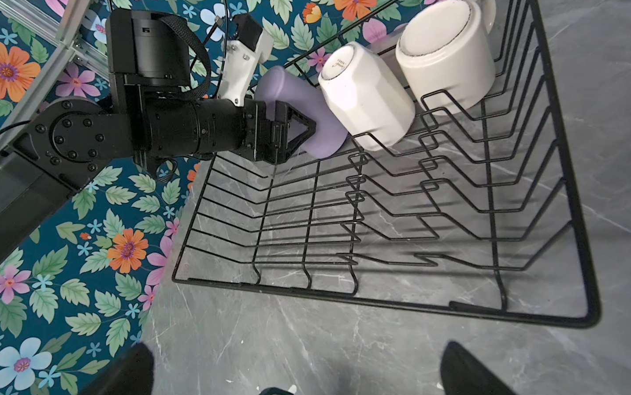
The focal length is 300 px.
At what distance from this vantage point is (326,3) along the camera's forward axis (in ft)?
1.637

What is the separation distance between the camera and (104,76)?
27.17 inches

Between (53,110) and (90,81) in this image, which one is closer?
(53,110)

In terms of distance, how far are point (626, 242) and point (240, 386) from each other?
443 millimetres

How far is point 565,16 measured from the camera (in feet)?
1.142

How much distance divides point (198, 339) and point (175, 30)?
1.554 ft

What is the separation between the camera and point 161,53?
24.9 centimetres

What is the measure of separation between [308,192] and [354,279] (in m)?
0.166

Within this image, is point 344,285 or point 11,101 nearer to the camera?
point 344,285

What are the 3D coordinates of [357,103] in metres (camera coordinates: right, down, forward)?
(0.044, -0.097, 0.330)

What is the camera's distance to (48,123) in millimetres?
215

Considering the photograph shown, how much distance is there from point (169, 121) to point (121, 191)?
1.878ft

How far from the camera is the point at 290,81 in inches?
14.59

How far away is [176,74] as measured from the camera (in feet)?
0.860

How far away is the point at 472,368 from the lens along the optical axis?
8.3cm

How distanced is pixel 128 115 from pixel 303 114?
21.2 centimetres

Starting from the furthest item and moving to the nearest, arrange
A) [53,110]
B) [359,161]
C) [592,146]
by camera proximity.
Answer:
1. [359,161]
2. [592,146]
3. [53,110]

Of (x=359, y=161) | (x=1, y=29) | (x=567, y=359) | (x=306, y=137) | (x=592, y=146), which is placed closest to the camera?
(x=567, y=359)

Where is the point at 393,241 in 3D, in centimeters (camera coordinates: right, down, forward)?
(9.1, 4.7, 36.3)

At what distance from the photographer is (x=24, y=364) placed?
1.838 ft

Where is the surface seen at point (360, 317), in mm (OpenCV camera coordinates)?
(50, 129, 355)

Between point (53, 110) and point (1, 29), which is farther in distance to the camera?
point (1, 29)

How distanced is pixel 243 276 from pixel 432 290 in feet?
1.026
